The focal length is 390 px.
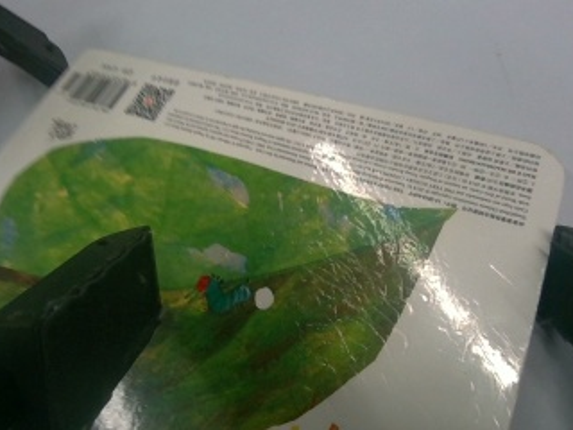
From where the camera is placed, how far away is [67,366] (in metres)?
0.06

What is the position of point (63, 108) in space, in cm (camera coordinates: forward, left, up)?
(15.9, 8.8, 4.2)

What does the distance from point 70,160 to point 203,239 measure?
0.217ft

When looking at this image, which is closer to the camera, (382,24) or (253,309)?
(253,309)

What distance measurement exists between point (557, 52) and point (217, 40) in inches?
5.30

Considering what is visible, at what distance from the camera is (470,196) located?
0.303 feet

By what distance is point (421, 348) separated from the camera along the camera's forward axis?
0.264 feet

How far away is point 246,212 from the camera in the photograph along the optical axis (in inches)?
4.17

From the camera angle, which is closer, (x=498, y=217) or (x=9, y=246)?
(x=498, y=217)

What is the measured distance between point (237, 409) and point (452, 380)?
1.80 inches

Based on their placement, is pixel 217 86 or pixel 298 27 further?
pixel 298 27

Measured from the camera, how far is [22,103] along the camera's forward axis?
19.6 cm

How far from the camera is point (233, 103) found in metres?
0.14

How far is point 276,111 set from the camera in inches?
5.18

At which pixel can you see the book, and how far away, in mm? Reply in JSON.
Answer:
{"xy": [292, 223], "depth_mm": 101}

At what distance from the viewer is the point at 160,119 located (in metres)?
0.14

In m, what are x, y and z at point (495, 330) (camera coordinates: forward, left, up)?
(0.078, -0.044, -0.024)

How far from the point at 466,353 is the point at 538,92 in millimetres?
91
